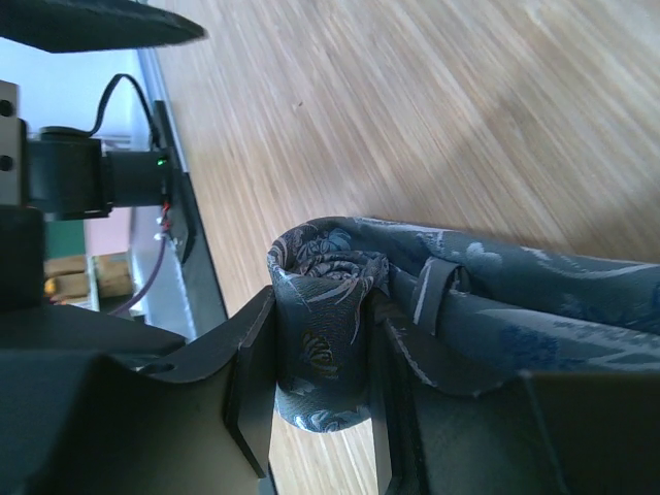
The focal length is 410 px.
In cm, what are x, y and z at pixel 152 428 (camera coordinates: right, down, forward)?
(-2.1, 2.1, 4.7)

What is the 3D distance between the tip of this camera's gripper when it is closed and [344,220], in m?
0.03

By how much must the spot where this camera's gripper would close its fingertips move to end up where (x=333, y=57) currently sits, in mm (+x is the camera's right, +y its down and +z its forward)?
(4, -102, 29)

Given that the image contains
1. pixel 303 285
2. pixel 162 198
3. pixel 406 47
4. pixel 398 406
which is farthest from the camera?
pixel 162 198

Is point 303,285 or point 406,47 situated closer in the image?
point 303,285

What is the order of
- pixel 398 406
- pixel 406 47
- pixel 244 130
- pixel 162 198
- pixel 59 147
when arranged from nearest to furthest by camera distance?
1. pixel 398 406
2. pixel 406 47
3. pixel 244 130
4. pixel 59 147
5. pixel 162 198

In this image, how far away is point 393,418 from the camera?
3.73 inches

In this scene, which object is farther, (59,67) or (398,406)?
(59,67)

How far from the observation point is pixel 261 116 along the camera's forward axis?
249 mm

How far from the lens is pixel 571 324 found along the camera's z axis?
0.09 m

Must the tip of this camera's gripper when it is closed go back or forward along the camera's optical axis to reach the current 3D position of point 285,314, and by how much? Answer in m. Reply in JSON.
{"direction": "back", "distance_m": 0.030}

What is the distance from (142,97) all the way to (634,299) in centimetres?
51.3

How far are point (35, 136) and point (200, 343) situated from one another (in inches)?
15.50

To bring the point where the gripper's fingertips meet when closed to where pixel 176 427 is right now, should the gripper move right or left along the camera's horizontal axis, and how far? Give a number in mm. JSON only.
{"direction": "left", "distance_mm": 18}

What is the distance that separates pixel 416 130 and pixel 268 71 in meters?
0.13

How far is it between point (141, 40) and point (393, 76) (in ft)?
0.28

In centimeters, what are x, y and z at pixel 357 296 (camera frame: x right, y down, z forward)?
(0.8, 1.4, 11.9)

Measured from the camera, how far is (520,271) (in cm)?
10.2

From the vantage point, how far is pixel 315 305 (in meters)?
0.12

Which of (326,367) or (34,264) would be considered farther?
(34,264)

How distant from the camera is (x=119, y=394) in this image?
0.04m

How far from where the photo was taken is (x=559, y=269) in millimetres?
93

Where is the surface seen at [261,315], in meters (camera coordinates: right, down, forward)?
(-0.019, 0.018, 0.110)

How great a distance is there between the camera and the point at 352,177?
175mm

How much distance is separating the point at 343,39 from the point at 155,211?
1.587 ft

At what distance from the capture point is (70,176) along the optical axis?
0.38 metres

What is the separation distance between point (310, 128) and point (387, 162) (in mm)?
61
